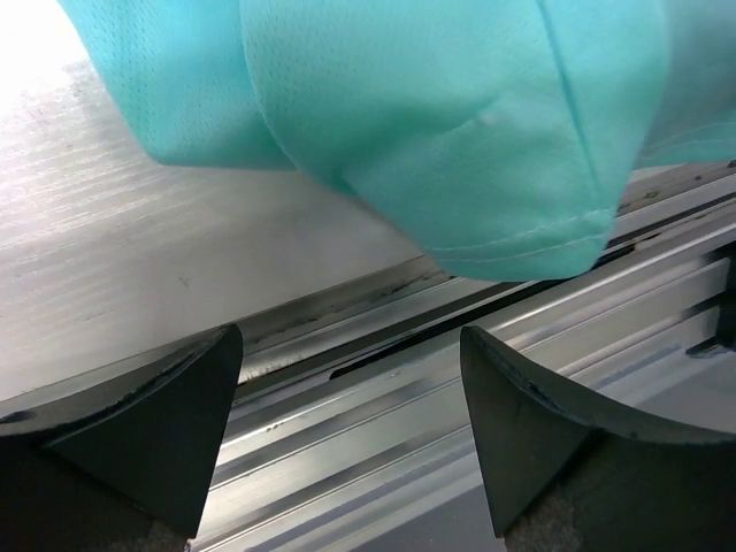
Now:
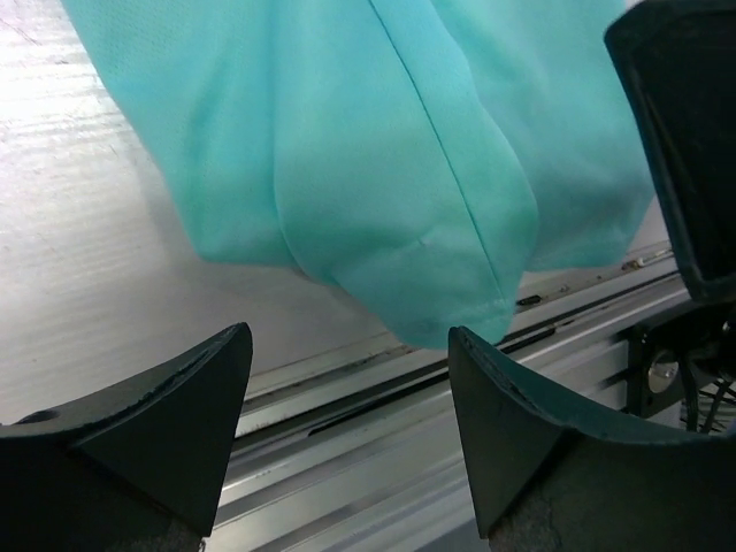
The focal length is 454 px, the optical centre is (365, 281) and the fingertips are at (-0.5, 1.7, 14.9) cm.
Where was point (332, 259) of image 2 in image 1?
[342, 154]
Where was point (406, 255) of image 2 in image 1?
[455, 143]
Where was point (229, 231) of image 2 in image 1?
[187, 119]
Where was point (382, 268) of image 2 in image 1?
[418, 165]
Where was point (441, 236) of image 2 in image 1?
[511, 109]
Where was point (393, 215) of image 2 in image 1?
[435, 76]
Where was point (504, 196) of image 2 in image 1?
[619, 33]
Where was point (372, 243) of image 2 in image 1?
[400, 125]
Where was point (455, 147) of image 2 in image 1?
out of view
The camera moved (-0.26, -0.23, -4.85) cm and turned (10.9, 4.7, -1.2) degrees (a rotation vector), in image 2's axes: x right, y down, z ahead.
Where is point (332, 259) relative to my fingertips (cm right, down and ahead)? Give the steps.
In image 1: (342, 154)
Lens distortion: small
Without the rotation = (342, 154) rotated by (-10.9, -4.7, 1.2) degrees = (307, 242)
Disparity in x = 307 − 332 = -25 px
Pixels from centre = 307 − 365 = -58 px
Depth = (focal length × move right − pixels from centre × move ahead) ÷ disparity = (454 × (-0.26) − (-58) × (-4.85)) ÷ (-25) = (-118.04 − 281.3) ÷ (-25) = -399.34 ÷ (-25) = 16.0 cm
Right of the camera = (x − centre x) × depth ÷ focal length = (332 − 365) × 16.0 ÷ 454 = -1.2 cm
Down from the camera = (y − centre y) × depth ÷ focal length = (259 − 281) × 16.0 ÷ 454 = -0.8 cm
From the fingertips = (right, down, depth) − fingertips = (-1.2, -0.8, 16.0) − (-0.5, 1.7, 14.9) = (-0.7, -2.5, 1.1) cm
Between the fingers? no
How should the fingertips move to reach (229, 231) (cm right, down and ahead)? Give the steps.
In image 1: (187, 119)
Lens distortion: small
Without the rotation = (187, 119) rotated by (-10.9, -4.7, 1.2) degrees = (155, 203)
Disparity in x = 155 − 229 = -74 px
Pixels from centre = 155 − 365 = -210 px
Depth = (focal length × move right − pixels from centre × move ahead) ÷ disparity = (454 × (-0.26) − (-210) × (-4.85)) ÷ (-74) = (-118.04 − 1018.5) ÷ (-74) = -1136.54 ÷ (-74) = 15.4 cm
Right of the camera = (x − centre x) × depth ÷ focal length = (229 − 365) × 15.4 ÷ 454 = -4.6 cm
Down from the camera = (y − centre y) × depth ÷ focal length = (231 − 281) × 15.4 ÷ 454 = -1.7 cm
From the fingertips = (right, down, depth) − fingertips = (-4.6, -1.7, 15.4) − (-0.5, 1.7, 14.9) = (-4.1, -3.4, 0.5) cm
Between the fingers? no
